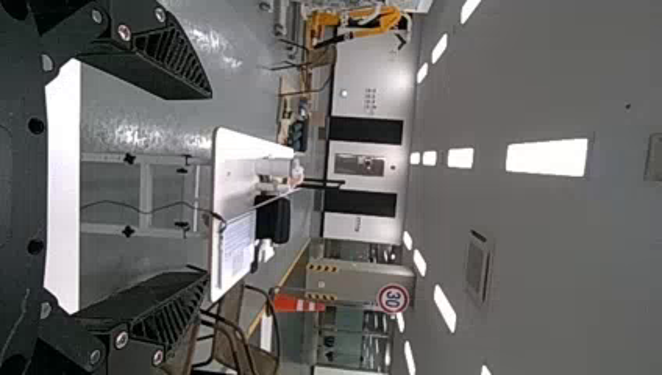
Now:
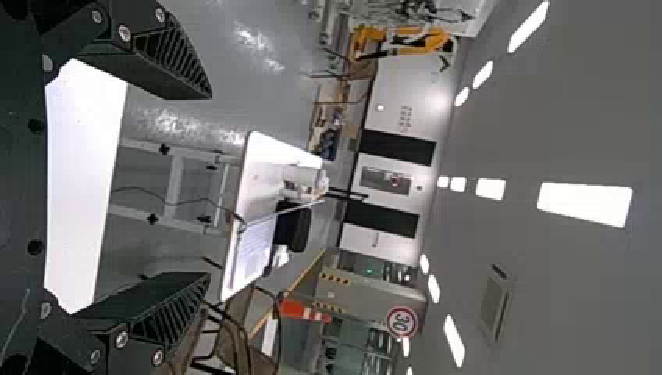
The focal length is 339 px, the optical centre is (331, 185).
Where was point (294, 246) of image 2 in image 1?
[277, 238]
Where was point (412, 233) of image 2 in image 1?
[392, 212]
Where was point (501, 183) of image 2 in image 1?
[470, 151]
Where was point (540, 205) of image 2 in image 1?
[509, 167]
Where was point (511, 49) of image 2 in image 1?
[463, 19]
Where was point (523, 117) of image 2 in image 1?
[483, 85]
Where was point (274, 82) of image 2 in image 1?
[233, 79]
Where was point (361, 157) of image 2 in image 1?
[332, 144]
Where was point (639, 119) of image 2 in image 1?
[586, 73]
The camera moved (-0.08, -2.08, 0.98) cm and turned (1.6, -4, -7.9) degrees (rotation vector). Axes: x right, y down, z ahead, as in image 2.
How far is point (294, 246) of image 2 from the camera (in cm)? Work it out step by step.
Match in image 1: (277, 238)
Lens distortion: small
Without the rotation = (277, 238) rotated by (-1.6, 4, 7.9) degrees = (293, 241)
Parallax in y = 241 − 246 = -5 px, too small to triangulate
Depth ≈ 149.1 cm
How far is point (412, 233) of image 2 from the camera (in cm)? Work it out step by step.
Match in image 1: (392, 212)
Lens distortion: small
Without the rotation = (392, 212) rotated by (-1.6, 4, 7.9) degrees = (412, 232)
Parallax in y = 232 − 233 = -1 px, too small to triangulate
Depth ≈ 843.0 cm
